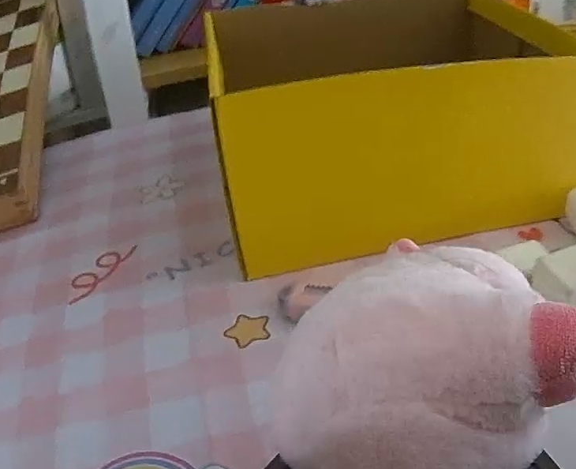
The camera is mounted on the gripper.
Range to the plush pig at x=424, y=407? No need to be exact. That's 10 cm.
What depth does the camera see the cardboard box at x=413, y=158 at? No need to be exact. Somewhere near 32 cm.
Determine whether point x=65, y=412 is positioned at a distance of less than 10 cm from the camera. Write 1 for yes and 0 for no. 0
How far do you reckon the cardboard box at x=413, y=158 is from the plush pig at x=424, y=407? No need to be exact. That's roughly 24 cm.
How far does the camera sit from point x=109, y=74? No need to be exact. The camera is 56 cm from point x=109, y=74.
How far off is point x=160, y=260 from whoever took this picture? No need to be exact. 38 cm from the camera.
